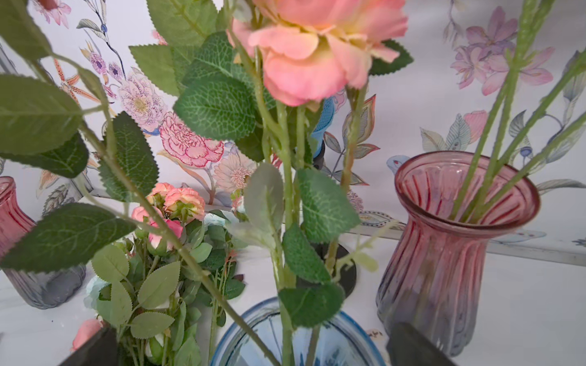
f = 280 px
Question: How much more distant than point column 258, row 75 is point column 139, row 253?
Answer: 0.286 m

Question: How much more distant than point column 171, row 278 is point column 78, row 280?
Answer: 0.096 m

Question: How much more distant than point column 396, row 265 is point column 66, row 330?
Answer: 0.076 m

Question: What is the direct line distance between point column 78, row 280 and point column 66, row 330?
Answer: 0.085 m

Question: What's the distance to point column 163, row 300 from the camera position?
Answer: 0.349 m

